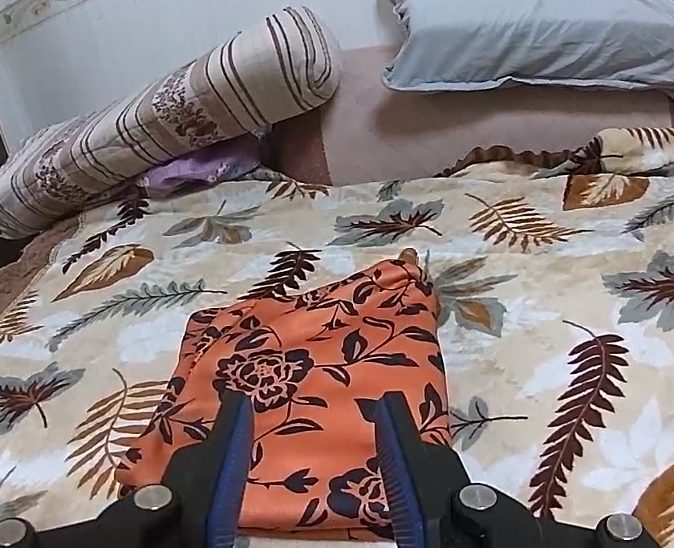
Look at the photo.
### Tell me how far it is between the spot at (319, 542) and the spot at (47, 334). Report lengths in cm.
47.9 cm

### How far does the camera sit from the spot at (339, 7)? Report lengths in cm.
96.4 cm

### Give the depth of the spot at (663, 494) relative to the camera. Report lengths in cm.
27.0 cm

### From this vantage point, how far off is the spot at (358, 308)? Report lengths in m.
0.449 m

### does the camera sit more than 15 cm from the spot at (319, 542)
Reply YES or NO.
YES

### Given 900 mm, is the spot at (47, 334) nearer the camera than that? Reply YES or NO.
YES

